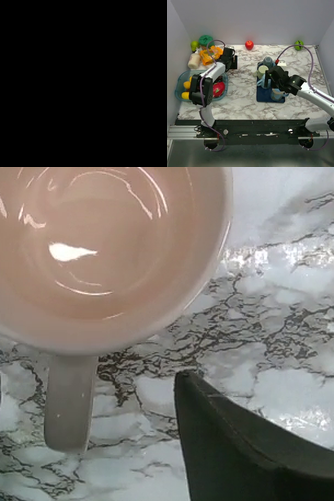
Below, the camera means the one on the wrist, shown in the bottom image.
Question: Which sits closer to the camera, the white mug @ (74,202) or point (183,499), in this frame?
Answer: The white mug @ (74,202) is nearer the lens.

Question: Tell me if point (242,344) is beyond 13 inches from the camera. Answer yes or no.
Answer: No.

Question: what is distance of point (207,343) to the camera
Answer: About 22 centimetres.

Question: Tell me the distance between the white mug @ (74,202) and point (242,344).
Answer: Looks like 11 centimetres.

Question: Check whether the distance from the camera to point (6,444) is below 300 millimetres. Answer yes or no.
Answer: Yes.

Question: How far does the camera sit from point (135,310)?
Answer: I'd say 13 centimetres.

